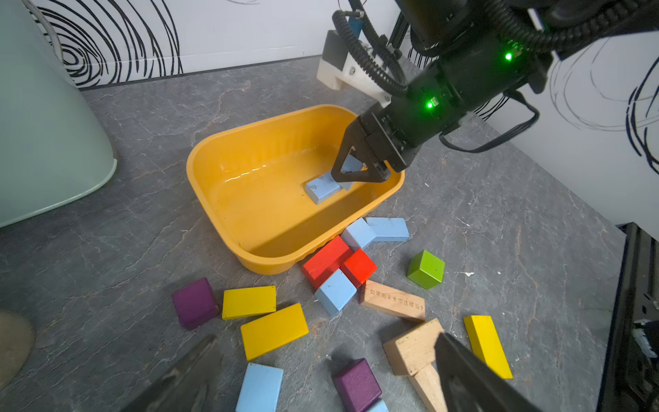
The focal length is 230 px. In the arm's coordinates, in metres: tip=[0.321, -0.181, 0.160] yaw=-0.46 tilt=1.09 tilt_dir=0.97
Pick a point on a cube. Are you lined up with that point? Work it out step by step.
Cube: at (195, 305)
Spot straight below the gripper: (286, 360)
Gap right in the image ≈ -0.085 m
Gap up in the image ≈ 0.037 m
Image right, in the arm's axes = (cos(yaw), sin(yaw)) = (cos(-0.46), sin(-0.46)) = (0.896, -0.444)
Image up, in the arm's axes = (-sin(yaw), cos(yaw)) = (0.444, 0.896)
Move = gap right · image right + gap up · image up = -0.085 · (0.896, -0.444) + 0.037 · (0.444, 0.896) = (-0.060, 0.071) m
Goal = tip + move = (0.321, -0.181) + (-0.060, 0.071) = (0.261, -0.110) m
Distance to move = √((-0.060)² + 0.071²) = 0.093 m
Lined up (within 0.02 m)? 0.093 ≥ 0.02, so no
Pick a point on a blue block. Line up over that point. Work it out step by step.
Blue block: at (262, 382)
Spot straight below the gripper: (286, 360)
Gap right in the image ≈ -0.022 m
Gap up in the image ≈ -0.015 m
Image right, in the arm's axes = (cos(yaw), sin(yaw)) = (cos(-0.46), sin(-0.46)) = (0.896, -0.444)
Image up, in the arm's axes = (-sin(yaw), cos(yaw)) = (0.444, 0.896)
Move = gap right · image right + gap up · image up = -0.022 · (0.896, -0.444) + (-0.015) · (0.444, 0.896) = (-0.026, -0.004) m
Goal = tip + move = (0.321, -0.181) + (-0.026, -0.004) = (0.295, -0.185) m
Distance to move = √((-0.026)² + (-0.004)²) = 0.026 m
Lined up to begin with (within 0.02 m)? 0.026 ≥ 0.02, so no
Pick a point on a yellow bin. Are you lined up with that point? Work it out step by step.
Yellow bin: at (252, 165)
Spot straight below the gripper: (286, 360)
Gap right in the image ≈ -0.068 m
Gap up in the image ≈ 0.213 m
Image right, in the arm's axes = (cos(yaw), sin(yaw)) = (cos(-0.46), sin(-0.46)) = (0.896, -0.444)
Image up, in the arm's axes = (-sin(yaw), cos(yaw)) = (0.444, 0.896)
Move = gap right · image right + gap up · image up = -0.068 · (0.896, -0.444) + 0.213 · (0.444, 0.896) = (0.034, 0.221) m
Goal = tip + move = (0.321, -0.181) + (0.034, 0.221) = (0.355, 0.040) m
Distance to move = √(0.034² + 0.221²) = 0.224 m
Lined up (within 0.02 m)? 0.224 ≥ 0.02, so no
